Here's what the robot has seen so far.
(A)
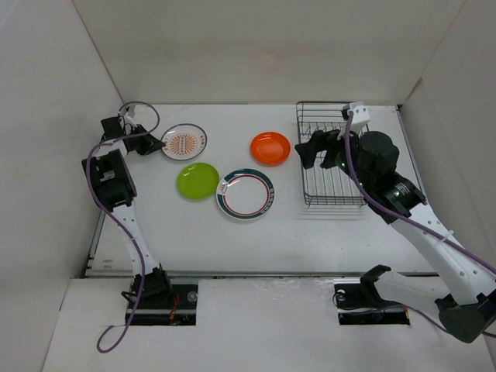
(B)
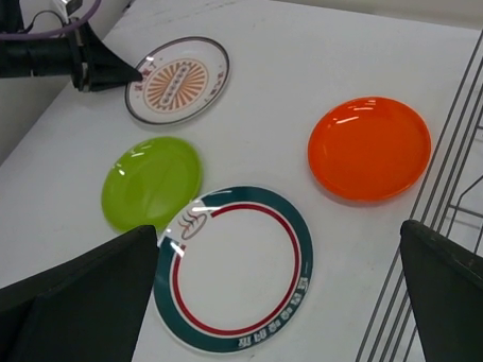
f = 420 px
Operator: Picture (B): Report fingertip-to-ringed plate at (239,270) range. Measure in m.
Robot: 0.361 m
